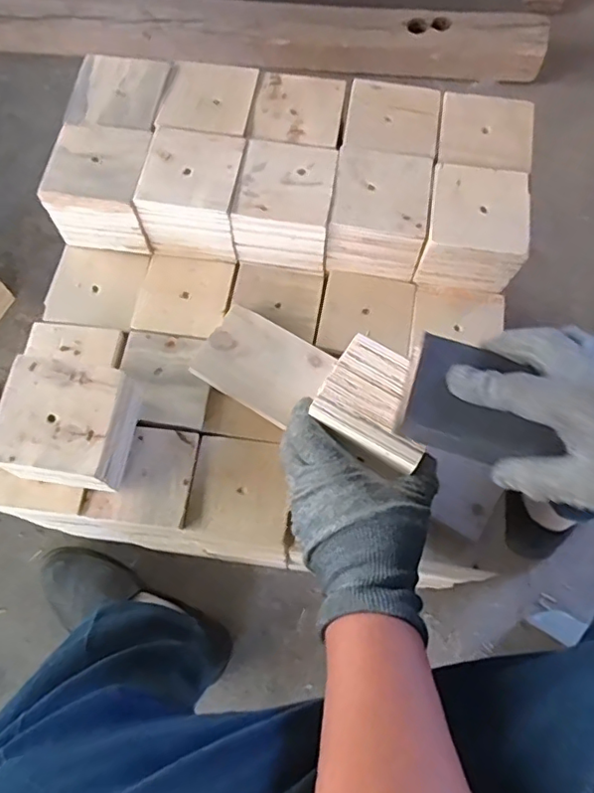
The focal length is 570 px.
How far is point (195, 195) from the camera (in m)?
0.530
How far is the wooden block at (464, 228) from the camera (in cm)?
55.9
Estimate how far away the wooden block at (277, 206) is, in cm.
57.1
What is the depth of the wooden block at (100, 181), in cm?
57.1
